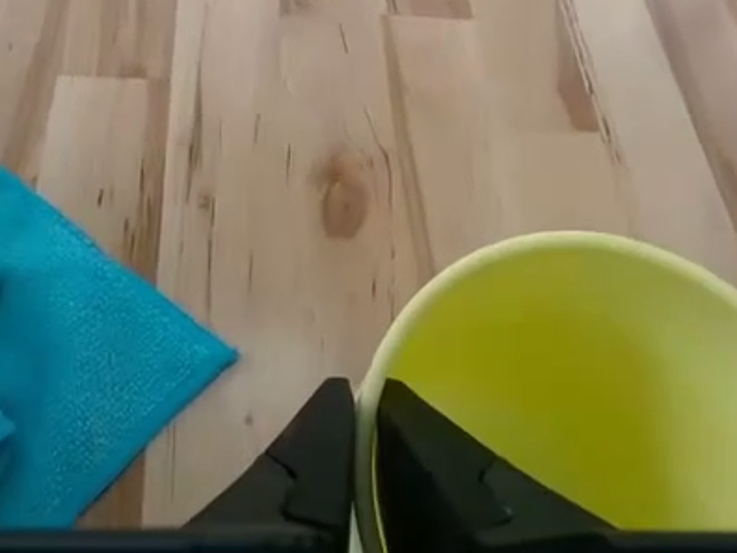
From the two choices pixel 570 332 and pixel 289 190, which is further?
pixel 289 190

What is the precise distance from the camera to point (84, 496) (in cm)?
16.2

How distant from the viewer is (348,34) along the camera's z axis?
27.1 centimetres

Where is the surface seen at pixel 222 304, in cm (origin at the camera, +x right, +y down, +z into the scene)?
(-5.0, 1.0, 20.0)

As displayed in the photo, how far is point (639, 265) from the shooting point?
11.9 cm

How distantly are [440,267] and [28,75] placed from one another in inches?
7.05

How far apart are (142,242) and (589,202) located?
17.2 cm

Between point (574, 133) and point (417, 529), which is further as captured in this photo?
point (574, 133)

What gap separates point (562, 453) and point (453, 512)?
95 mm

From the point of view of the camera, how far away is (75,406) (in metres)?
0.171

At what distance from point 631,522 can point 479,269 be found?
0.073 meters

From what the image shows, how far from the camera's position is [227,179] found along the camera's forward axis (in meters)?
0.224

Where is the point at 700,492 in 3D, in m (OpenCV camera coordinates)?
(0.068, 0.045, 0.127)

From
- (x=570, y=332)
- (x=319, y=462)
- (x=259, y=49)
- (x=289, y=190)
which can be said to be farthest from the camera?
(x=259, y=49)

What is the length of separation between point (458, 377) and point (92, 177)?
155mm

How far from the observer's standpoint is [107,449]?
0.553ft

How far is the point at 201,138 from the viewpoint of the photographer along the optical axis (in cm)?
23.1

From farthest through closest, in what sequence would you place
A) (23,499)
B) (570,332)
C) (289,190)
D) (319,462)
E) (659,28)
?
(659,28) → (289,190) → (23,499) → (570,332) → (319,462)

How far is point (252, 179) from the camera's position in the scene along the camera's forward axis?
0.742 ft

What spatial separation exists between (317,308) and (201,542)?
6.78 inches

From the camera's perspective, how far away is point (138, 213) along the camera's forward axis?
212 mm

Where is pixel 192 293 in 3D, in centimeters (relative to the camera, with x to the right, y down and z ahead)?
(-6.0, 0.6, 20.0)

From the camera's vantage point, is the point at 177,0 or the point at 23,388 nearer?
the point at 23,388
